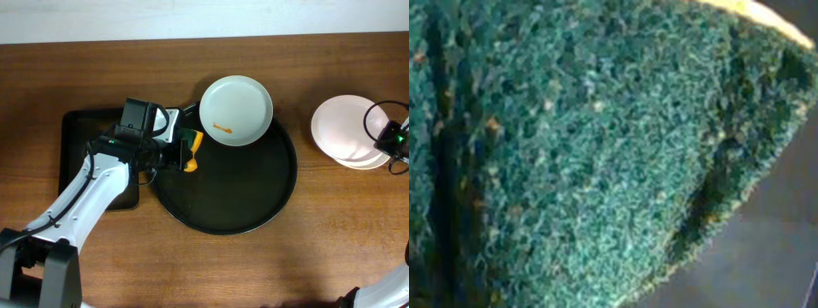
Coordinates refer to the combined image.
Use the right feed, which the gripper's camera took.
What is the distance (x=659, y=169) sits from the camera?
7.7cm

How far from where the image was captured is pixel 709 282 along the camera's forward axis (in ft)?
0.884

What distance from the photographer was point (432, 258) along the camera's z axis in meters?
0.073

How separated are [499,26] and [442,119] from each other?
0.012m

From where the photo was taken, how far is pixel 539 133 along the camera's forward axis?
0.230ft

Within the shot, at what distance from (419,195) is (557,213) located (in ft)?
0.051

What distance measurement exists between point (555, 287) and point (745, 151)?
28mm

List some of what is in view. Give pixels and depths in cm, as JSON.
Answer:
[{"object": "sponge", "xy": [541, 143], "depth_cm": 7.0}]

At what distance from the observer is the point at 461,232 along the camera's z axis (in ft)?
0.234

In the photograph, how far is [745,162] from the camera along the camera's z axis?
3.18 inches

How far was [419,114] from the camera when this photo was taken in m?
0.069

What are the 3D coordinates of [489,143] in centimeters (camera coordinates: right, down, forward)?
(-1.4, -0.1, 6.9)

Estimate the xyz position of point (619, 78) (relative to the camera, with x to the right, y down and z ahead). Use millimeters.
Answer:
(0, -8, 73)

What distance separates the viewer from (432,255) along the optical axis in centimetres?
7.3

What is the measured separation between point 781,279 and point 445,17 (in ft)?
0.828
